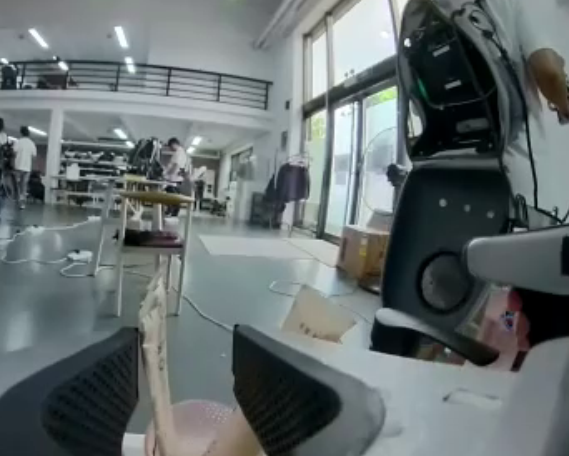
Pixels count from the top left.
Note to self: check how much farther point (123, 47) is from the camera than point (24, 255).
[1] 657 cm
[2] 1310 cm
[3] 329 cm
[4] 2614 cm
[3]
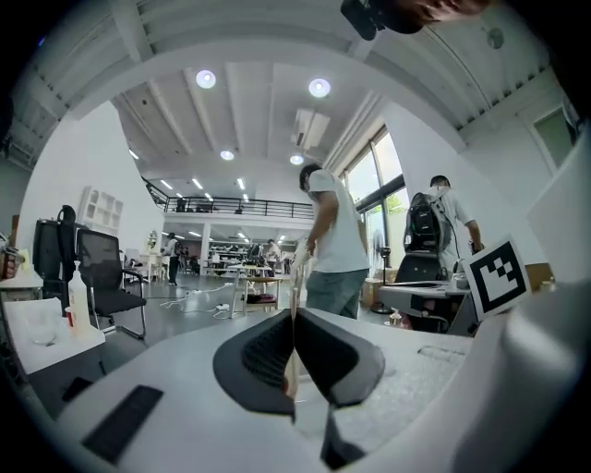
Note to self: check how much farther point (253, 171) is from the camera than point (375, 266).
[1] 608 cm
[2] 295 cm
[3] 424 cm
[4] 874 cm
[2]
